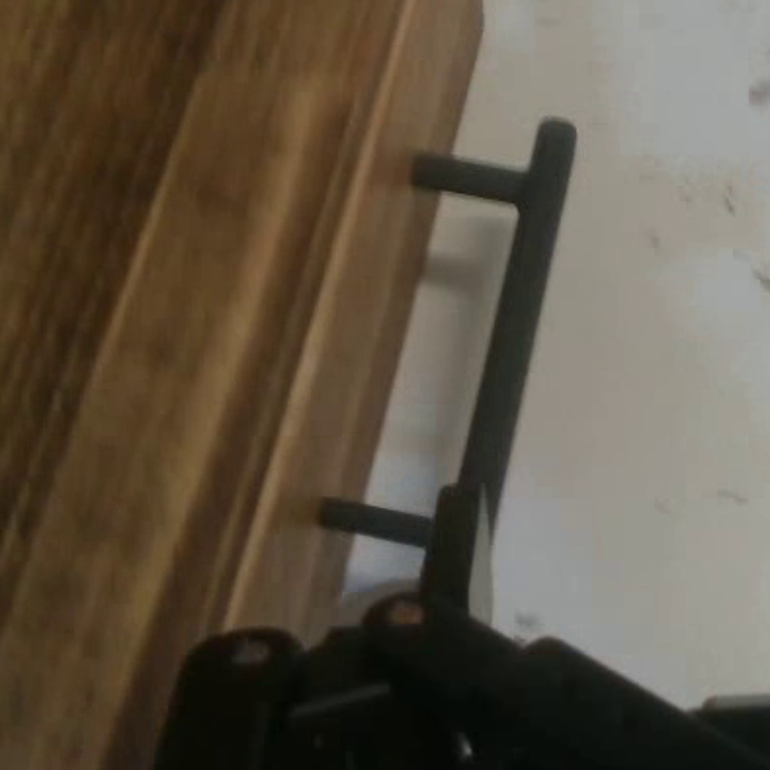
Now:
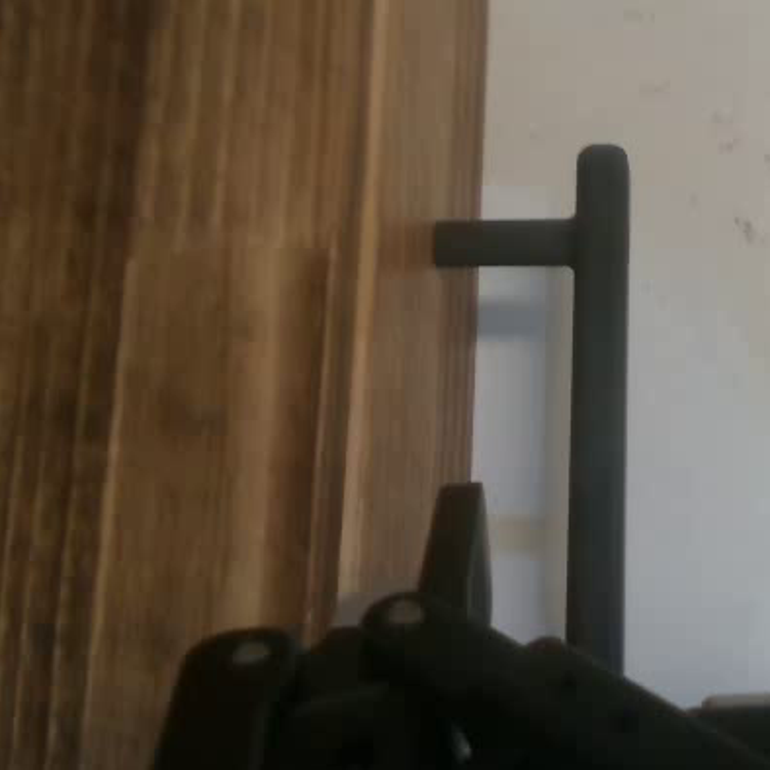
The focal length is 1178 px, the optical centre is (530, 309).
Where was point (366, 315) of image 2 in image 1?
[367, 167]
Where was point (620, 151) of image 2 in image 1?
[573, 130]
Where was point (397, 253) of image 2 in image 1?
[394, 144]
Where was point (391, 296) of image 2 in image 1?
[383, 172]
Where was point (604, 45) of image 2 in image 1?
[568, 83]
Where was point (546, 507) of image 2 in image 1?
[449, 421]
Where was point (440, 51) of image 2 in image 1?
[449, 32]
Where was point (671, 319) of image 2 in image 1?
[581, 295]
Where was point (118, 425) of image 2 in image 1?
[161, 193]
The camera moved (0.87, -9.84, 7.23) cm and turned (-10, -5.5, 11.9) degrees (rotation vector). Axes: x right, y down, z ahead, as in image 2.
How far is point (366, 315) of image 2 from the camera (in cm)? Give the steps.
In image 1: (367, 167)
Lens distortion: small
Without the rotation = (367, 167) rotated by (10, 5.5, -11.9) degrees = (429, -18)
Disparity in y = -18 - 315 = -333 px
Pixels from centre = -18 - 309 = -327 px
Depth = (focal length · move down - pixels from centre · move ahead) / disparity = (1178 · (-9.84) - (-327) · 7.23) / (-333) = (-11591.52 - (-2364.21)) / (-333) = -9227.31 / (-333) = 27.7 cm
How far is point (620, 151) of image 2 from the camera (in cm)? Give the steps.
In image 1: (573, 130)
Lens distortion: small
Without the rotation = (573, 130) rotated by (10, 5.5, -11.9) degrees = (629, -106)
Disparity in y = -106 - 151 = -257 px
Pixels from centre = -106 - 309 = -415 px
Depth = (focal length · move down - pixels from centre · move ahead) / disparity = (1178 · (-9.84) - (-415) · 7.23) / (-257) = (-11591.52 - (-3000.45)) / (-257) = -8591.07 / (-257) = 33.4 cm
